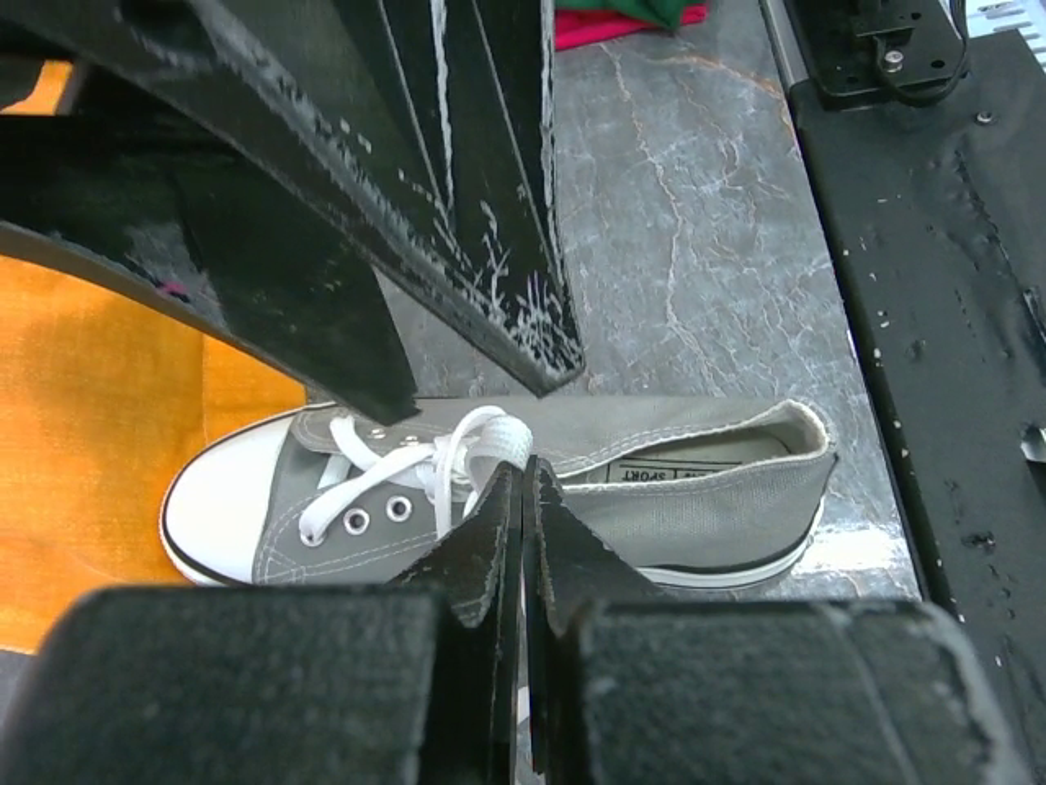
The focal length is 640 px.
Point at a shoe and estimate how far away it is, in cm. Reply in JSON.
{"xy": [703, 489], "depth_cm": 19.4}
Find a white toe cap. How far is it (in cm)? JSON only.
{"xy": [216, 506], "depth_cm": 24.3}
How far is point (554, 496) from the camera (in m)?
0.121
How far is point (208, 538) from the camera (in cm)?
24.0
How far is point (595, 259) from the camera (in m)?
0.317
